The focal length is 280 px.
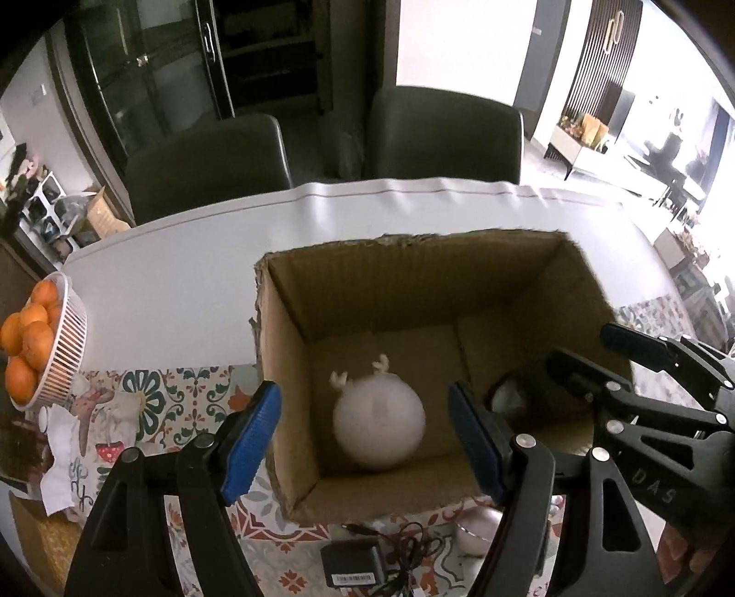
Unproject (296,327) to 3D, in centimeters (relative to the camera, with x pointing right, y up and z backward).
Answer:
(-5.8, -1.3, -23.7)

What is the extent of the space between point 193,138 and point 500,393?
608 mm

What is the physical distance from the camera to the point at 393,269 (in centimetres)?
19.2

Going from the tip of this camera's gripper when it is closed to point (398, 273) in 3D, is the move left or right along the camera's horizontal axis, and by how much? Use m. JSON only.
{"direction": "right", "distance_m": 0.024}

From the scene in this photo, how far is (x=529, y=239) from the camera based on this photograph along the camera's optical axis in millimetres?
181

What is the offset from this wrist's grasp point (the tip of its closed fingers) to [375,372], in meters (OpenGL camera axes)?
(0.011, -0.023, -0.137)

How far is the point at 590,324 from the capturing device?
168 millimetres

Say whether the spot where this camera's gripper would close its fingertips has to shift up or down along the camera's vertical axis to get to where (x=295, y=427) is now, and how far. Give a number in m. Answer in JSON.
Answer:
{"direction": "down", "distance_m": 0.038}

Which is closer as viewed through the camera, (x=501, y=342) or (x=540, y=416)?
(x=540, y=416)

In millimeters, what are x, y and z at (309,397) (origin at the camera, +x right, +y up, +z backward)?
(-49, -77, -243)

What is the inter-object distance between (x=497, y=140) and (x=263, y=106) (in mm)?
2744

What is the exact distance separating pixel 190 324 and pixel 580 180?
3.00m

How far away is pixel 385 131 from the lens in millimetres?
524

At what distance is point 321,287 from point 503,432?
15.1cm

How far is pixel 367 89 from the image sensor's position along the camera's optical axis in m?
1.05

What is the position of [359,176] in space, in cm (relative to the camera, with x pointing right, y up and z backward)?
(-3.1, 79.3, -151.2)

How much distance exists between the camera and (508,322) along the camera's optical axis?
0.29 metres

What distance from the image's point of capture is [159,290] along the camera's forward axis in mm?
335

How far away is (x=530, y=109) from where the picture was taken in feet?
7.05

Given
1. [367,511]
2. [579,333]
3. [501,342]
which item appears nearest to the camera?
[367,511]

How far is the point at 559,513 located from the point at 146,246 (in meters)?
0.72

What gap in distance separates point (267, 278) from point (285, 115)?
2688mm

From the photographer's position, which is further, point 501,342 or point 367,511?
point 501,342

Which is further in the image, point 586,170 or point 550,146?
point 550,146

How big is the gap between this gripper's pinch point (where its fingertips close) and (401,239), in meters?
0.09

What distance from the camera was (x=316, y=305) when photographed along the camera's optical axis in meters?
0.22

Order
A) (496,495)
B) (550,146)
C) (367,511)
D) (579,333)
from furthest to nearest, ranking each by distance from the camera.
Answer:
(550,146) → (579,333) → (367,511) → (496,495)
